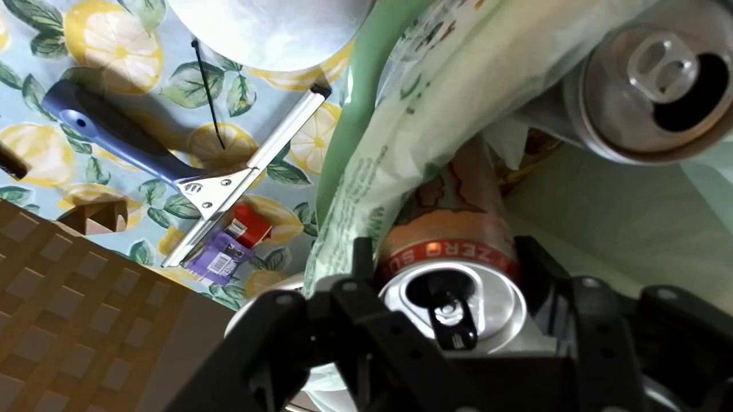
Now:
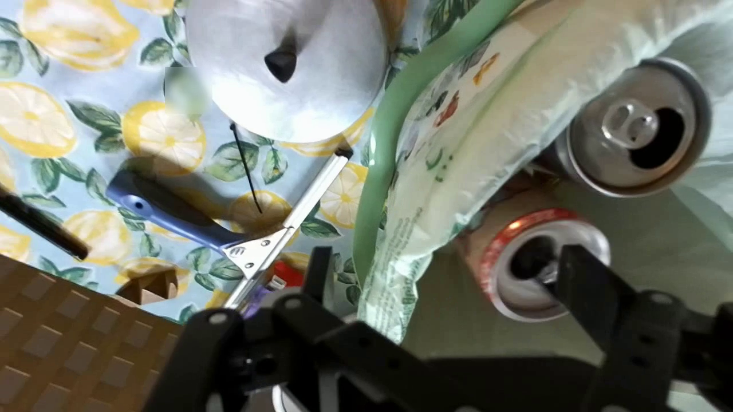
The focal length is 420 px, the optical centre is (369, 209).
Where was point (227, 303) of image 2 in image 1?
[182, 243]
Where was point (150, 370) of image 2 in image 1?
[102, 304]
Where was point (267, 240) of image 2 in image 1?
[227, 179]
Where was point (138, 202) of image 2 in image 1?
[81, 120]
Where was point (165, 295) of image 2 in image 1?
[112, 227]
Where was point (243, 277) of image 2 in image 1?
[200, 217]
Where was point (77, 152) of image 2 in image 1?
[10, 52]
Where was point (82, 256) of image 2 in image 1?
[20, 175]
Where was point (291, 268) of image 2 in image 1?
[254, 213]
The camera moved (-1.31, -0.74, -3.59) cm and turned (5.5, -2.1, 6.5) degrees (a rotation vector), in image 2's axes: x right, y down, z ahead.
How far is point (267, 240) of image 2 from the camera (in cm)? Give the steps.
Same point in image 1: (227, 179)
Lens distortion: small
Without the rotation = (227, 179) rotated by (-5.5, 2.1, -6.5) degrees = (244, 235)
Disparity in x = 244 - 267 = -23 px
Pixels from centre = 244 - 369 = -125 px
Depth = (focal length × move right - pixels from centre × move ahead) / disparity = (420 × (-1.31) - (-125) × (-3.59)) / (-23) = (-550.2 - 448.75) / (-23) = -998.95 / (-23) = 43.4 cm
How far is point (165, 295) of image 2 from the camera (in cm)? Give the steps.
Same point in image 1: (112, 227)
Lens distortion: small
Without the rotation = (112, 227) rotated by (-5.5, 2.1, -6.5) degrees = (136, 295)
Disparity in x = 136 - 165 = -29 px
Pixels from centre = 136 - 369 = -233 px
Depth = (focal length × move right - pixels from centre × move ahead) / disparity = (420 × (-1.31) - (-233) × (-3.59)) / (-29) = (-550.2 - 836.47) / (-29) = -1386.67 / (-29) = 47.8 cm
